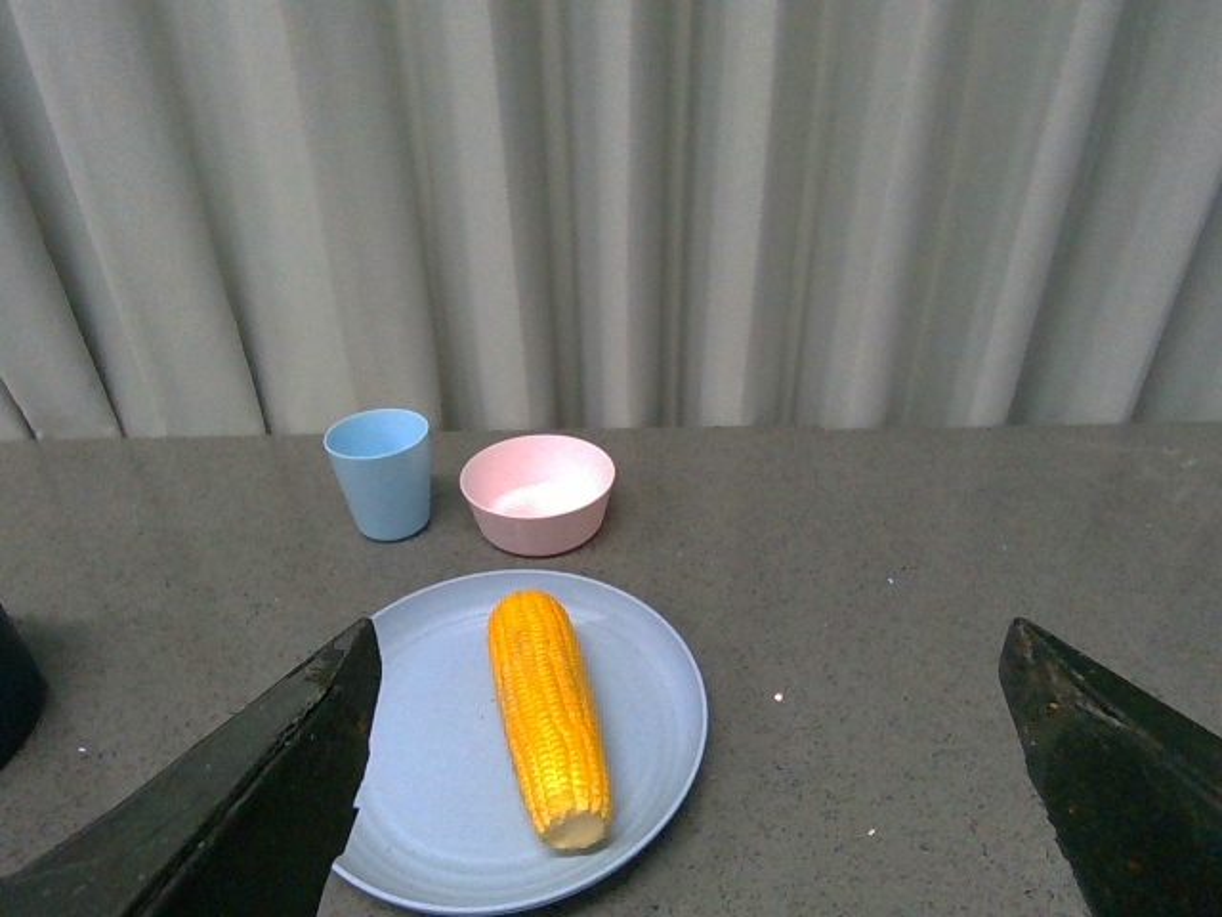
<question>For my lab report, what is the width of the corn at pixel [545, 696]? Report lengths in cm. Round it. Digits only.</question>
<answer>5</answer>
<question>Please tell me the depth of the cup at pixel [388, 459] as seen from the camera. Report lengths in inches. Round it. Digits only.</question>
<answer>21</answer>
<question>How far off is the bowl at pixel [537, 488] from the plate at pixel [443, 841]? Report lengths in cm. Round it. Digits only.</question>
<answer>32</answer>
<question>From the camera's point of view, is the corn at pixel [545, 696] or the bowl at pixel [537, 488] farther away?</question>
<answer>bowl</answer>
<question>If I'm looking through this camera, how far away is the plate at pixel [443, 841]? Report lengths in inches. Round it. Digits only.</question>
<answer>14</answer>
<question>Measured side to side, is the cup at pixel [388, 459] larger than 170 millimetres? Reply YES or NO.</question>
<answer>NO</answer>
